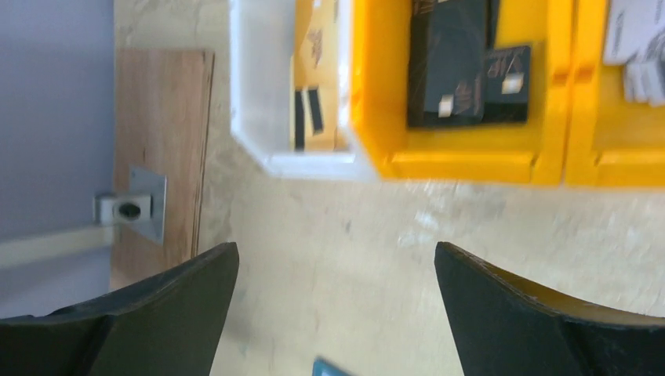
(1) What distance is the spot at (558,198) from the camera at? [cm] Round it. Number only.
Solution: 23
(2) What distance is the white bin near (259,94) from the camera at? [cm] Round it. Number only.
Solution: 30
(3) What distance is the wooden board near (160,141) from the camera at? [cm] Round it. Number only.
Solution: 47
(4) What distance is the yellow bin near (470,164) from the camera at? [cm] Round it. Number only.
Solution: 22
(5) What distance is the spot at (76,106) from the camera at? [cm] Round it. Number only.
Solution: 53
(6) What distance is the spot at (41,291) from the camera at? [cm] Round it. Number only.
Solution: 56
